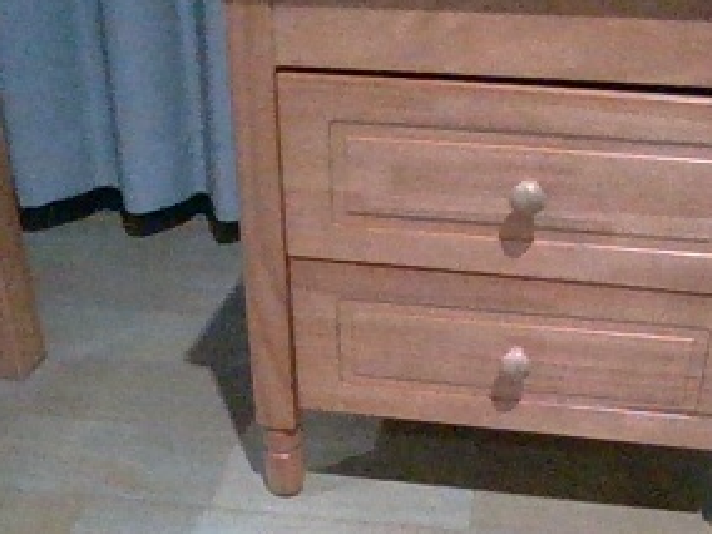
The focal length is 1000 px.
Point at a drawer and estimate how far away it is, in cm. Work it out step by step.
Location: (648, 191)
Edge pixels: (534, 276), (545, 88)
Span in the image = √((545 − 534)² + (276 − 88)²) = 188 px
Physical span ≈ 13.5 cm
Distance from the camera = focal length × physical span ÷ span in the image = 1000 × 13.5 ÷ 188 = 71.8 cm
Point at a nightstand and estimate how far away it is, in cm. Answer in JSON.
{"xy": [552, 136], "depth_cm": 68.8}
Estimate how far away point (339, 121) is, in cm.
70.7
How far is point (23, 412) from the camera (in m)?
1.05
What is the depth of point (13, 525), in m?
0.90
